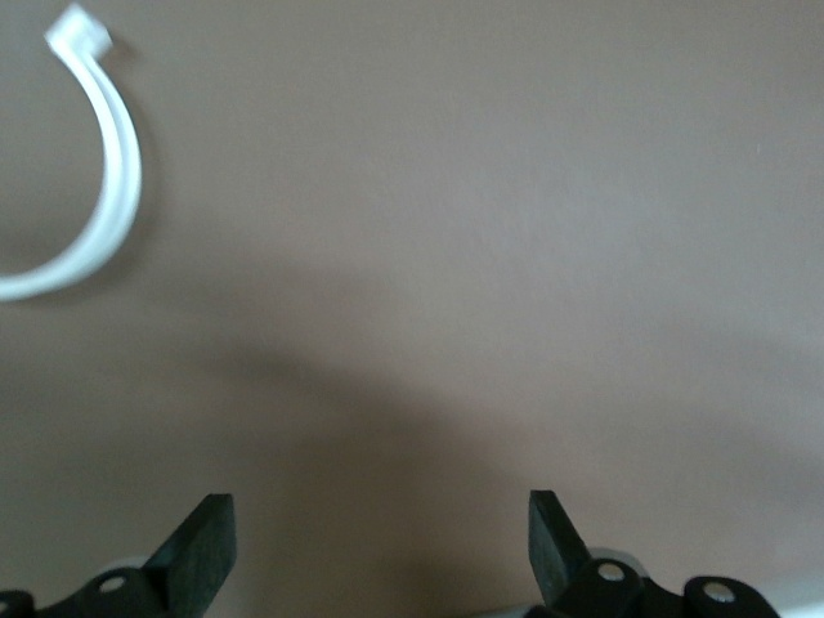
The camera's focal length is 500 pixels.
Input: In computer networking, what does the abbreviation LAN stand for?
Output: Local area network
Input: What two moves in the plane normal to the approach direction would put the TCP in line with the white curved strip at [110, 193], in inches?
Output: left by 6.5 in / up by 4.7 in
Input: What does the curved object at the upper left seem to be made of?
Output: Probably plastic
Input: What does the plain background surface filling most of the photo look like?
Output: A smooth, greyish-brown surface
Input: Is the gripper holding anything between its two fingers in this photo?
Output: No, nothing is between them
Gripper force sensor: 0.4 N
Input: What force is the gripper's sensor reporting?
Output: 0.4 N
